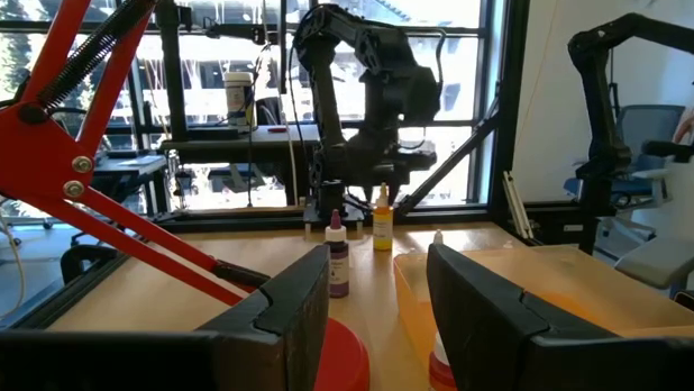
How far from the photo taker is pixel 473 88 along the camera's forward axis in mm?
2483

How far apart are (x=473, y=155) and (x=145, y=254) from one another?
0.79 meters

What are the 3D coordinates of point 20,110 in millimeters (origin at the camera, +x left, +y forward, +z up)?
(164, 182, 43)

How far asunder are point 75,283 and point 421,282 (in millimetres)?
473

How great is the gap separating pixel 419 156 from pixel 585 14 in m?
2.63

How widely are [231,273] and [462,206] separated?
2.191 ft

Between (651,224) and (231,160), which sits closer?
(231,160)

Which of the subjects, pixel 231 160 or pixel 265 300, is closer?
pixel 265 300

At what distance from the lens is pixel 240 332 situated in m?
0.06

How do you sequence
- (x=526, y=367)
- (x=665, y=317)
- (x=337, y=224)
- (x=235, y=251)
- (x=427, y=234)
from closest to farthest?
1. (x=526, y=367)
2. (x=665, y=317)
3. (x=337, y=224)
4. (x=235, y=251)
5. (x=427, y=234)

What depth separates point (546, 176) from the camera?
2873 mm

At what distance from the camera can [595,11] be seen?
240.3 centimetres

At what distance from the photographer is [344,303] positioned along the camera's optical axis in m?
0.48

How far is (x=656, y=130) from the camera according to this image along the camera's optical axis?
2.23 metres

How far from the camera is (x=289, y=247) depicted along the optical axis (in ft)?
2.20

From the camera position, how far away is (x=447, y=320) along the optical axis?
94 millimetres

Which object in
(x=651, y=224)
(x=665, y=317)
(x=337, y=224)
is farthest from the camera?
(x=651, y=224)

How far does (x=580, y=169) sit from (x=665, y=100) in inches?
81.32

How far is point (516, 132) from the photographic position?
808 mm

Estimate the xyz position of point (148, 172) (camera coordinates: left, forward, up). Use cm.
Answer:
(92.4, 169.0, 10.7)

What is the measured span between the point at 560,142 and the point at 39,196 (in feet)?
10.49

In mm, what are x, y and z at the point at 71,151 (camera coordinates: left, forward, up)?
(152, 199, 24)
